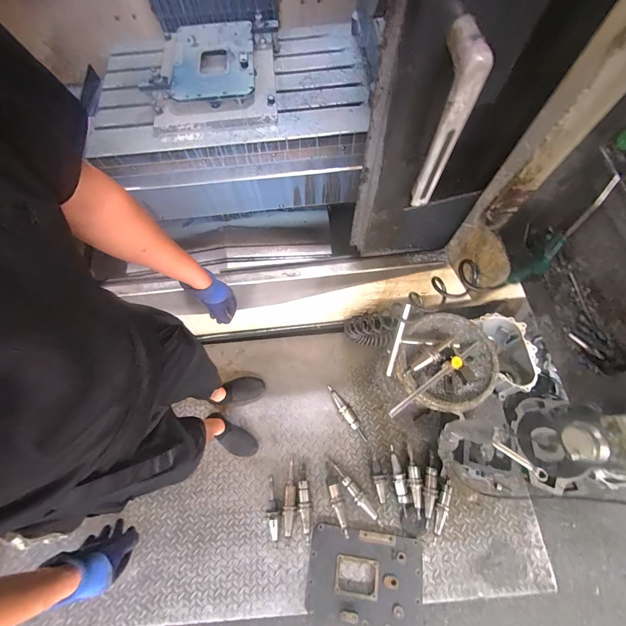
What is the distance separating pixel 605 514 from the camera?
4.027 ft

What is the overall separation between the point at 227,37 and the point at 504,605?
2338 mm

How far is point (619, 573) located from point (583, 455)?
1401 mm

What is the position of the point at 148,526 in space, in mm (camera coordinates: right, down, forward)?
(-595, 771, 1051)

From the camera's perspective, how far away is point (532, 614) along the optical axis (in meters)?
1.134

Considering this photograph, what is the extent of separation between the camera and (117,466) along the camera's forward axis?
1.449 feet

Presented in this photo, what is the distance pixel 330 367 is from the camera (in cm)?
125.0

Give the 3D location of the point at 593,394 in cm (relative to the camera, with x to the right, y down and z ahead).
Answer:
(43.6, 12.6, 45.3)

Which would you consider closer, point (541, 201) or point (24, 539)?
point (541, 201)

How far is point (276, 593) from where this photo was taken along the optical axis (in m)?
0.969

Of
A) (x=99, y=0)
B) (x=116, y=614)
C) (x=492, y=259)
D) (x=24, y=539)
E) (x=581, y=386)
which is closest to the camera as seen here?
(x=581, y=386)

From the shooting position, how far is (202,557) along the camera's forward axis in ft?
3.323

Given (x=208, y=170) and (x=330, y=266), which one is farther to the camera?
(x=208, y=170)

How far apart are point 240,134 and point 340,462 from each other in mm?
1199

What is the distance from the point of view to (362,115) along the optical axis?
951 millimetres

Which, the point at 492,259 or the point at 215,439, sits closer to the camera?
the point at 492,259

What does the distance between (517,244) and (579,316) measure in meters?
0.189

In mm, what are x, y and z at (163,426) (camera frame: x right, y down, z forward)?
(-307, 233, 601)

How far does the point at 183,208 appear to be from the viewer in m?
1.082

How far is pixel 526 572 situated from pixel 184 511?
3.899 ft

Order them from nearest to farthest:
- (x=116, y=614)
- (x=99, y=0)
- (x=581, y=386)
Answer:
(x=581, y=386), (x=116, y=614), (x=99, y=0)

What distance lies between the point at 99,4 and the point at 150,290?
1.588 meters

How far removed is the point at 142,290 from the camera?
0.836 metres
